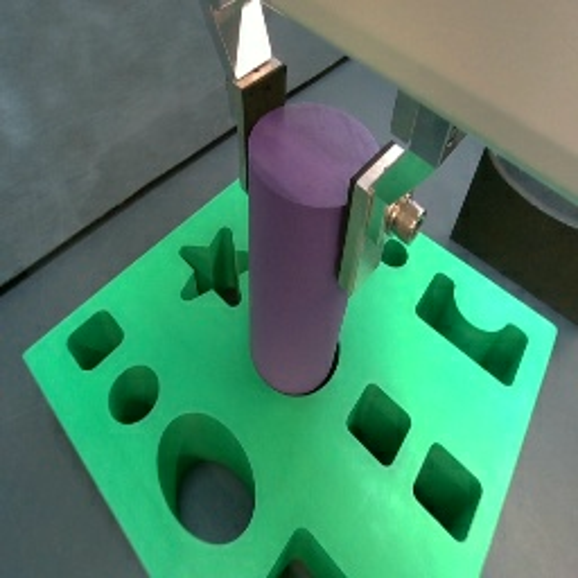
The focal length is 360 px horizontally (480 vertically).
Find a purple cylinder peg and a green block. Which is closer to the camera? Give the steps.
Purple cylinder peg: pixel (303, 159), depth ≈ 12.4 cm
Green block: pixel (405, 461), depth ≈ 17.7 cm
Comparison: 12.4 < 17.7
Closer to the camera: purple cylinder peg
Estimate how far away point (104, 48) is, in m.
0.328
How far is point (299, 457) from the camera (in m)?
0.177
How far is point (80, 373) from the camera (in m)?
0.196
